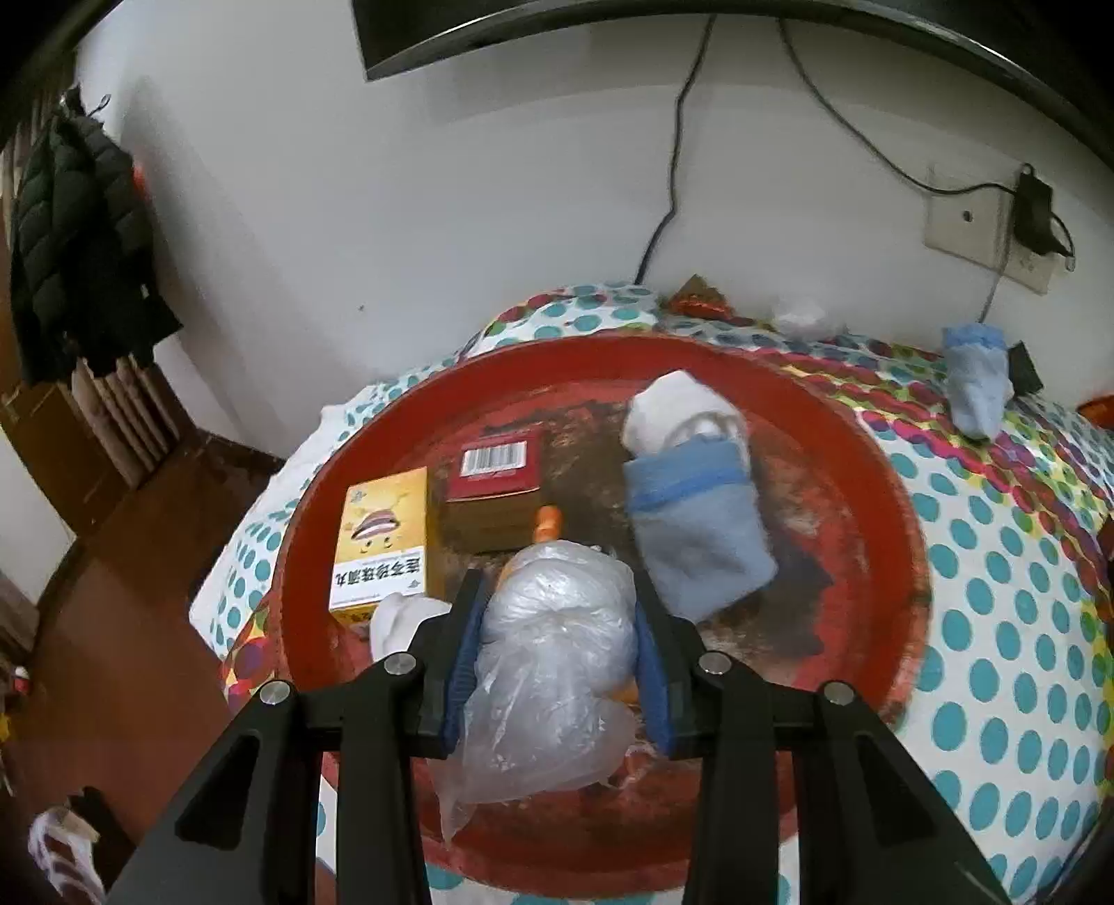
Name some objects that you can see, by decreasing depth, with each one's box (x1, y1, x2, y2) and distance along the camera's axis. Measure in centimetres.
yellow medicine box: [329, 467, 443, 626], 19.4 cm
dark red box: [441, 426, 544, 553], 19.3 cm
red round tray: [269, 333, 930, 898], 16.6 cm
blue sock: [624, 437, 777, 622], 15.5 cm

